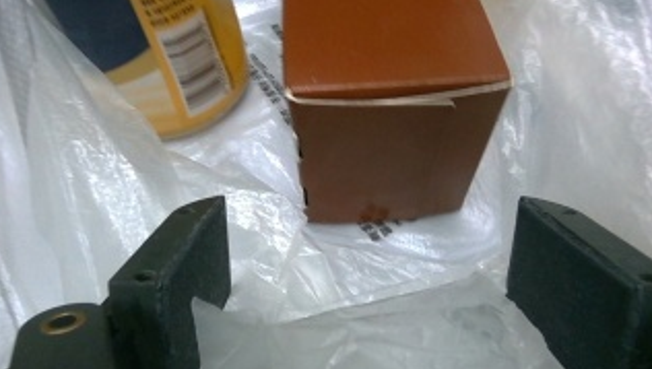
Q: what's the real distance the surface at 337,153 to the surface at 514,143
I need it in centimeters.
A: 7.3 centimetres or so.
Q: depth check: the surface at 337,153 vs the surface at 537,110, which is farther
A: The surface at 537,110 is further away.
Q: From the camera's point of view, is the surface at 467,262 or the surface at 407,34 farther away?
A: The surface at 467,262 is the farther one.
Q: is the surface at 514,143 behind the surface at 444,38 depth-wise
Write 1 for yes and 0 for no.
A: 1
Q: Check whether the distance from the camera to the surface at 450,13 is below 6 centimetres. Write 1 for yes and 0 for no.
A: 0
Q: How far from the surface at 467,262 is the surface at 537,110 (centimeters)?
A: That's roughly 6.7 centimetres.
